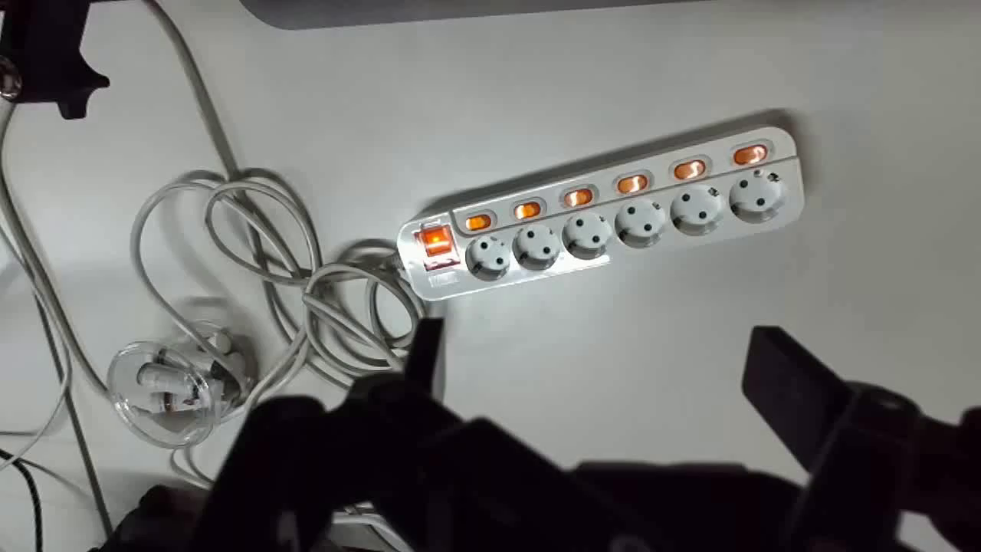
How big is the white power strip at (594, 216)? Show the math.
Actual size: about 31.5 cm
Endpoints: (402, 260), (800, 171)
Size in pixels = sqrt((800 - 402)^2 + (260 - 171)^2) = 408 px
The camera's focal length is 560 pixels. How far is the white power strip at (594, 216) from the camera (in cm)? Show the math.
Distance = focal length * actual size / size in pixels = 560 * 31.5 / 408 = 43.2 cm
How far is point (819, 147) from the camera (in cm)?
43.0
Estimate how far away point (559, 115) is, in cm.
46.0
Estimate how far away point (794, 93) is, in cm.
42.2
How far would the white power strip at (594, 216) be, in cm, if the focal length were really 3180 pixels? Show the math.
Distance = focal length * actual size / size in pixels = 3180 * 31.5 / 408 = 245.5 cm
